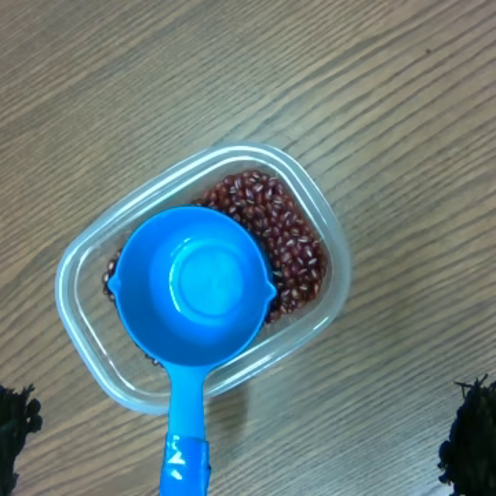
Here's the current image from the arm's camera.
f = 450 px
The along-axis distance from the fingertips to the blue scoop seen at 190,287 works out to 16.5 centimeters.
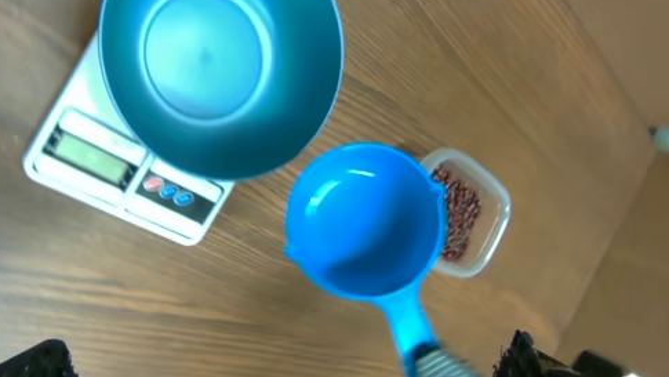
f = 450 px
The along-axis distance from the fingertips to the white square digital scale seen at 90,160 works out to 25.2 centimeters.
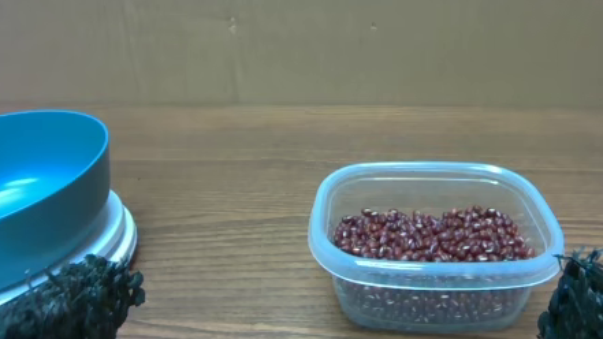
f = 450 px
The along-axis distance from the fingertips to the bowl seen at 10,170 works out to 24.6 centimeters.
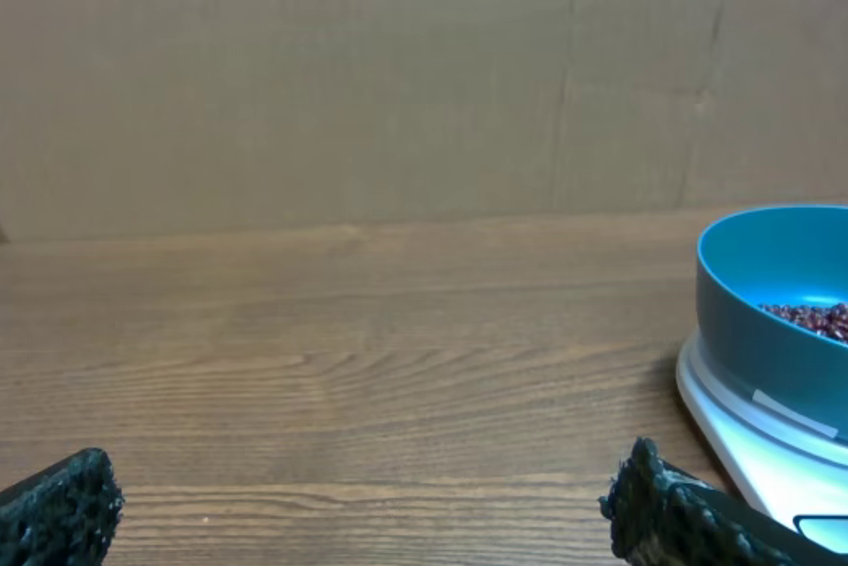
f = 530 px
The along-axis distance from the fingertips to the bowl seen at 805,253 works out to 24.1 centimeters.
